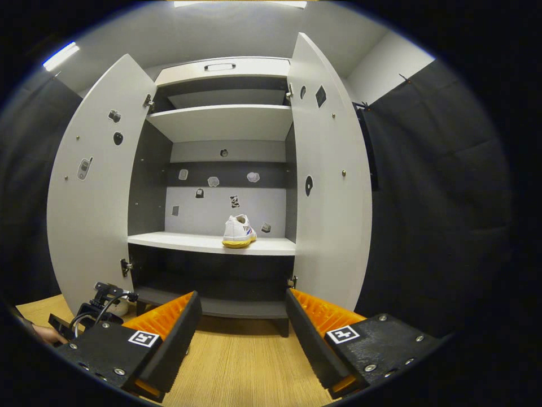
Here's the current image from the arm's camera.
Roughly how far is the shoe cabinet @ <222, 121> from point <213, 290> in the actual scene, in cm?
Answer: 65.1
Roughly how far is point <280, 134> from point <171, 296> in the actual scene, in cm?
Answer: 76.7
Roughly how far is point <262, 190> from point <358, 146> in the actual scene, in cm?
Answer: 57.1
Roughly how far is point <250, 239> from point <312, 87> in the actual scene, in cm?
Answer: 45.9
